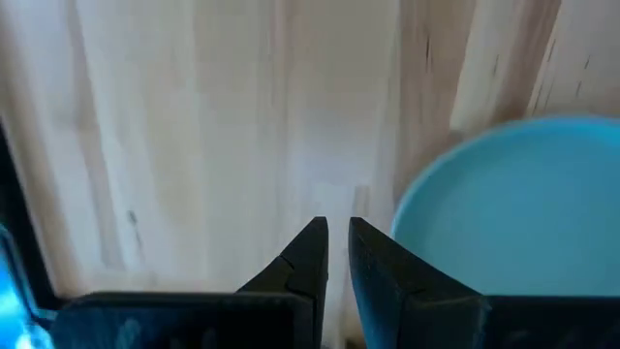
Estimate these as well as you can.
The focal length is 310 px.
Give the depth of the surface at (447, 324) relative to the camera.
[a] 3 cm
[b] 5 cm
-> b
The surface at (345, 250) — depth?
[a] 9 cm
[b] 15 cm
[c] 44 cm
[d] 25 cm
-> d
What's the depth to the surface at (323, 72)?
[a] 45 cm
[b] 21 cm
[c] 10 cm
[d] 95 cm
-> b
